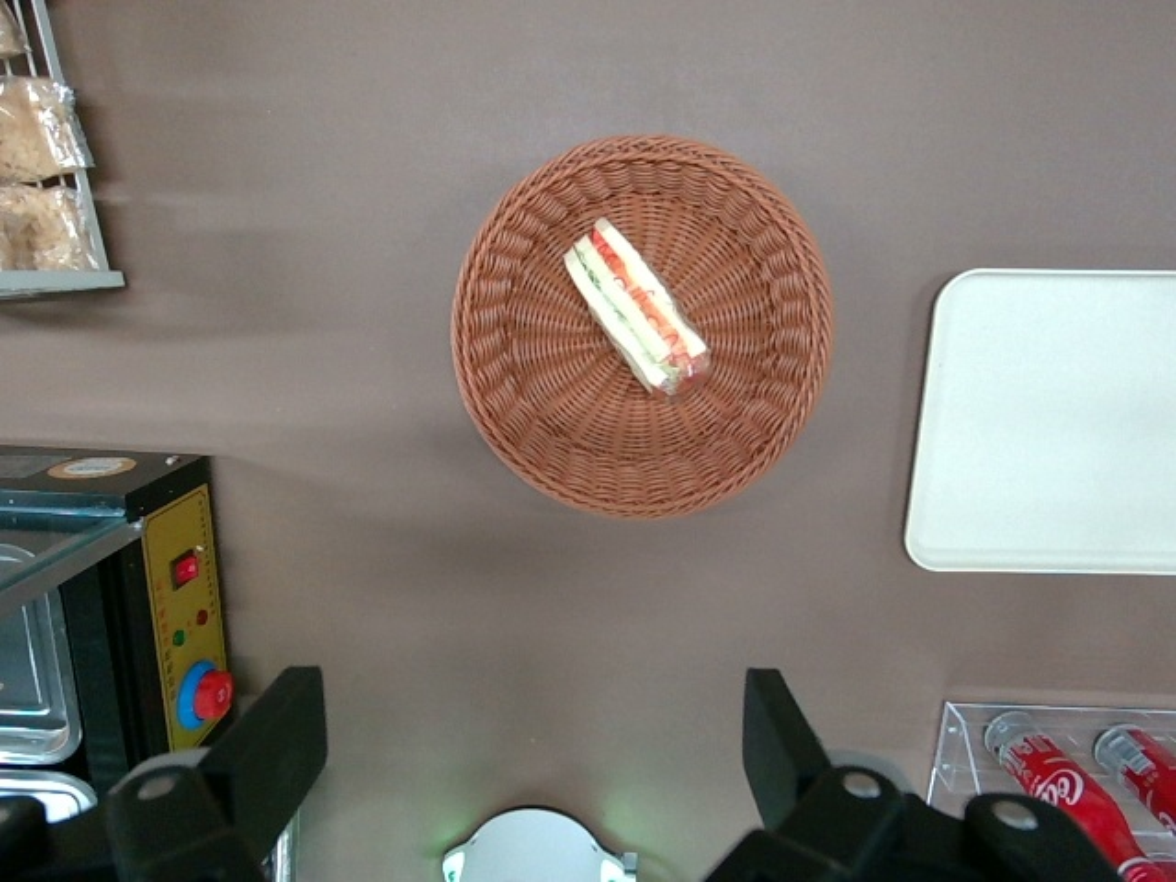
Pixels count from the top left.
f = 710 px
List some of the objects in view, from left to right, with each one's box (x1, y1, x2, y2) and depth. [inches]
1. grey wire rack: [0, 0, 125, 300]; 21.7 in
2. bagged bread: [0, 186, 99, 270]; 21.7 in
3. clear plastic bin: [0, 592, 81, 764]; 23.2 in
4. brown wicker basket: [452, 136, 832, 518]; 23.8 in
5. wrapped sandwich: [564, 219, 711, 397]; 19.8 in
6. white tray: [906, 270, 1176, 573]; 24.3 in
7. red cola bottle: [985, 711, 1169, 882]; 26.1 in

